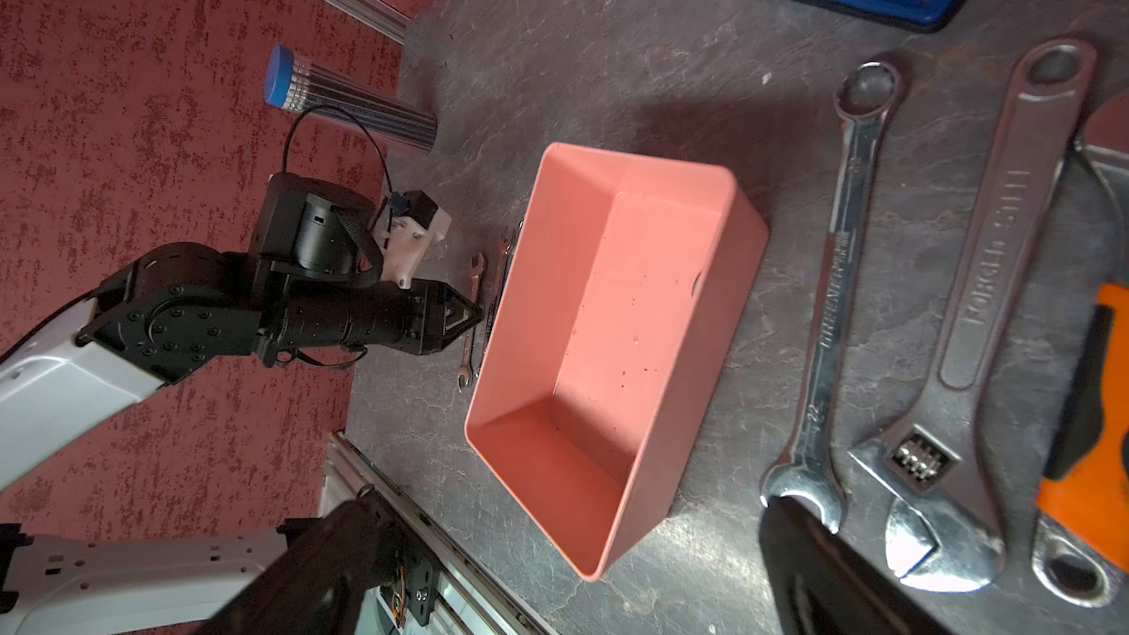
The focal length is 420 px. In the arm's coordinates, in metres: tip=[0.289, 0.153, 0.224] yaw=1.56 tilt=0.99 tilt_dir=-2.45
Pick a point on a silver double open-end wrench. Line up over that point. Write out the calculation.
Silver double open-end wrench: at (802, 476)
Going straight down, the gripper lands at: (819, 446)
Error right in the image ≈ -0.011 m
Error up in the image ≈ -0.016 m
Image right, in the arm's axes = (cos(yaw), sin(yaw)) = (cos(1.56), sin(1.56)) = (0.011, 1.000)
Image up, in the arm's axes = (-sin(yaw), cos(yaw)) = (-1.000, 0.011)
Move = error right · image right + error up · image up = -0.011 · (0.011, 1.000) + (-0.016) · (-1.000, 0.011) = (0.016, -0.011) m
New position = tip + move = (0.289, 0.153) + (0.016, -0.011) = (0.305, 0.142) m
Distance to move = √(0.016² + (-0.011)²) = 0.019 m
Lined up before moving (within 0.02 m)? 0.019 < 0.02, so yes
